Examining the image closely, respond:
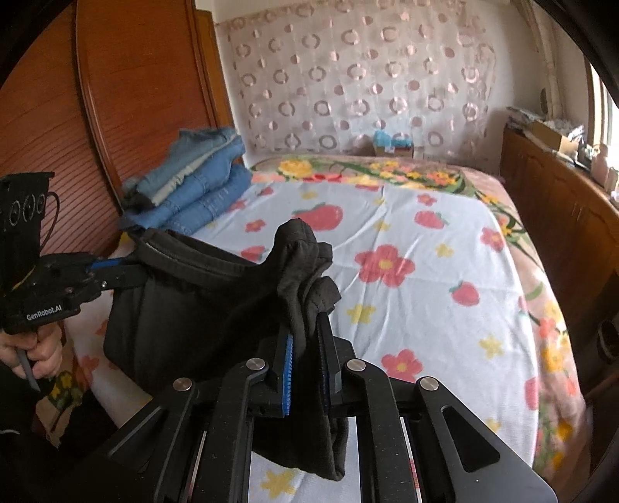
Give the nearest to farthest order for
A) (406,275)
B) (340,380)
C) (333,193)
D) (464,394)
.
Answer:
(340,380)
(464,394)
(406,275)
(333,193)

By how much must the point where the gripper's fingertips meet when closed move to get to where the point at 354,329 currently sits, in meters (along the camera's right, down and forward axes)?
(0.044, 0.028, 0.071)

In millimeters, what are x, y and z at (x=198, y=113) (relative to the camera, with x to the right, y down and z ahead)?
(-552, -753, 998)

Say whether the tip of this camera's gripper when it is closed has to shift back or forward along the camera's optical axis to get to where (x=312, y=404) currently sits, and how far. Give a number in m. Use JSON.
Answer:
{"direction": "back", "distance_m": 0.039}

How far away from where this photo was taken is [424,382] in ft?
0.208

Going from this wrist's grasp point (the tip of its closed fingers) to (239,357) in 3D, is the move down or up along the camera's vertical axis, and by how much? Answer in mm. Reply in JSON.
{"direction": "down", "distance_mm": 24}

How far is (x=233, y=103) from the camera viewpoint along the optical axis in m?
1.851

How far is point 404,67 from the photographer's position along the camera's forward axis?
49.34 inches

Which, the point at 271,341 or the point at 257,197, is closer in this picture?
the point at 271,341

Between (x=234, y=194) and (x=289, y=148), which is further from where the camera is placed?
(x=289, y=148)

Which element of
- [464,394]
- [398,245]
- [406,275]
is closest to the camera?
[464,394]

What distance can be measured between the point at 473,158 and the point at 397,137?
68.6 cm

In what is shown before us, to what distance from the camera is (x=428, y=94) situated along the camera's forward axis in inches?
52.35

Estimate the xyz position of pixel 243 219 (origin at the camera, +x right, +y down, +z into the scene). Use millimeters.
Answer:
(-98, -60, 379)

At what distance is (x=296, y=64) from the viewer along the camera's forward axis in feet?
4.877

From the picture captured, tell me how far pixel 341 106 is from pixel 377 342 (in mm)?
1974

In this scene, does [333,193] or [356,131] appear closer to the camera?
[333,193]

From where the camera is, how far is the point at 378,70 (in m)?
1.348

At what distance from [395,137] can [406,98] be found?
35.3cm

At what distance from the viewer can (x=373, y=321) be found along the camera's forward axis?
203mm

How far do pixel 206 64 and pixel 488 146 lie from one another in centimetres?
209.6

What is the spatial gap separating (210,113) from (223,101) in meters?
0.972

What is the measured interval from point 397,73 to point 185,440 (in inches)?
81.54

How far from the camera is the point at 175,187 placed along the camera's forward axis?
0.332 metres

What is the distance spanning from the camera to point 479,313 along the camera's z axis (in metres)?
0.180

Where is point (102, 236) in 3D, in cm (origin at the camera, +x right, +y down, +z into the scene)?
(-76.9, -7.7, 67.0)

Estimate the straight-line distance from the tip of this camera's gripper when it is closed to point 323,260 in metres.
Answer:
0.036
